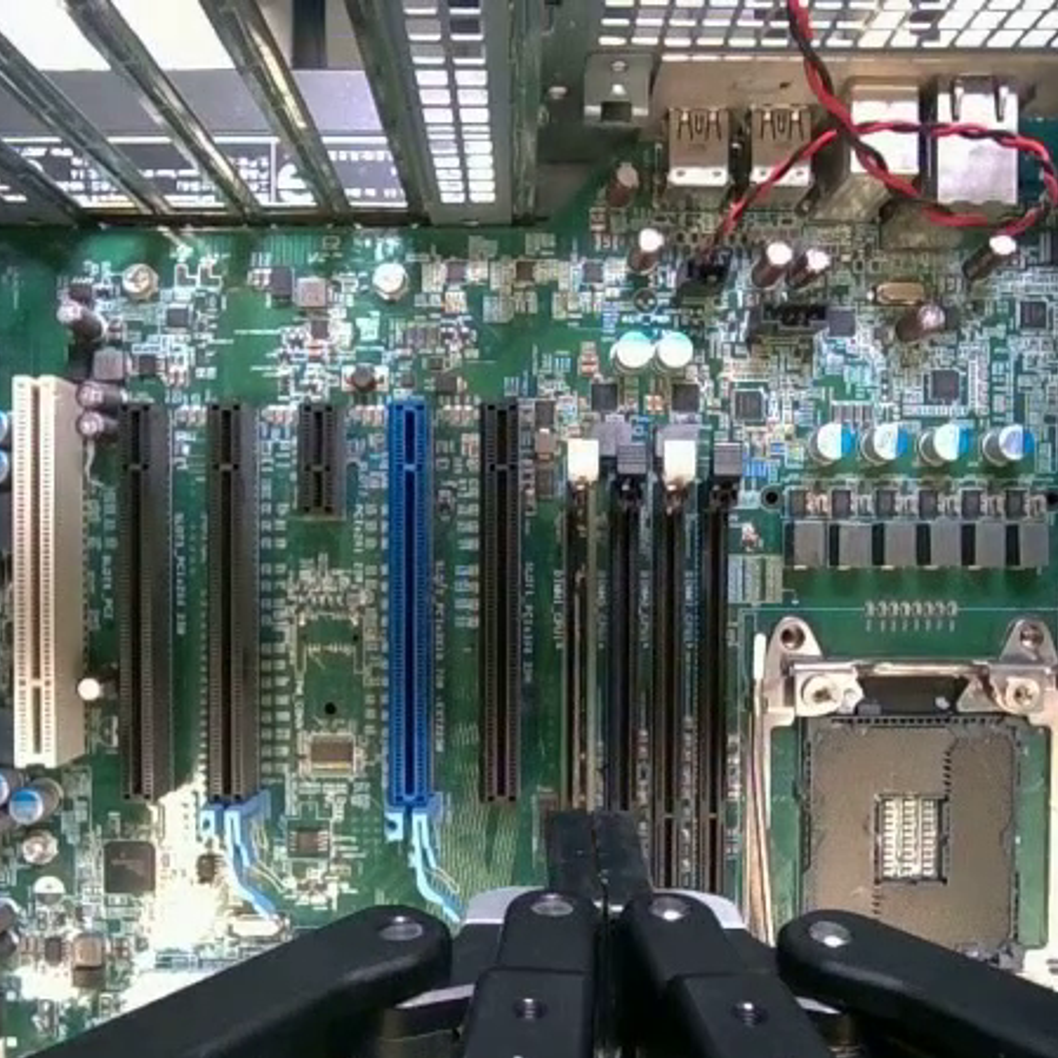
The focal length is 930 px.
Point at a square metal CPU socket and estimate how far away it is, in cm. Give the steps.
Position in the image: (910, 795)
Edges: (807, 832), (1014, 835)
Span in the image = √((1014 − 807)² + (835 − 832)²) = 207 px
Real span ≈ 4.9 cm
Distance from the camera = focal length × real span / span in the image = 930 × 4.9 / 207 = 22.0 cm
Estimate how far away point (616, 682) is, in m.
0.211
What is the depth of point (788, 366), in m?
0.213
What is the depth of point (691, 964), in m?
0.098
